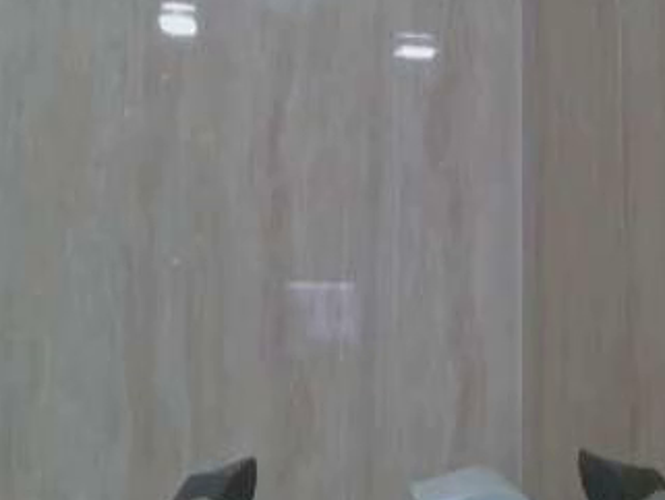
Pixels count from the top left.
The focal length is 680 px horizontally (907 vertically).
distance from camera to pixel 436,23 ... 89 cm.
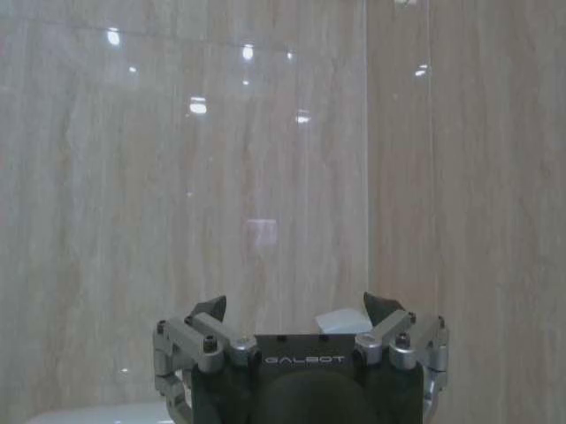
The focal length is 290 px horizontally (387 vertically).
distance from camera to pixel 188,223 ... 69 cm.
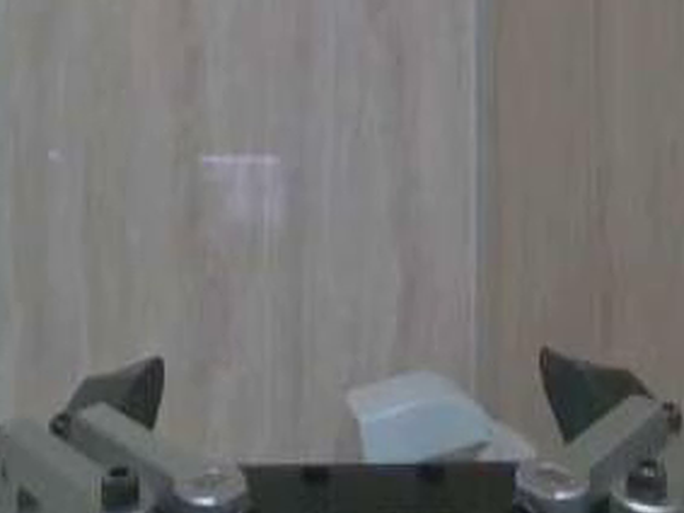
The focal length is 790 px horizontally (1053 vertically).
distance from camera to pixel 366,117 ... 86 cm.
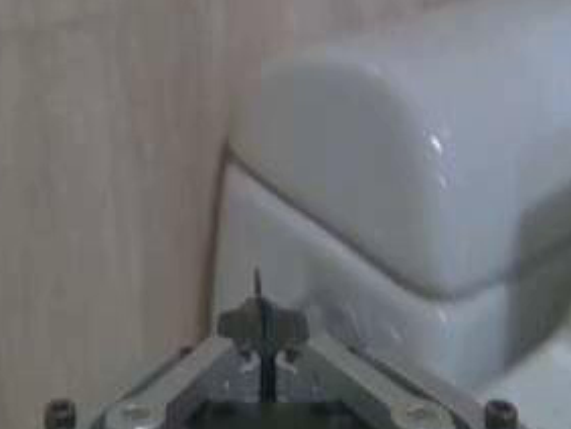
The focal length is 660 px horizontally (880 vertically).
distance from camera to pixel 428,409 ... 14 cm.
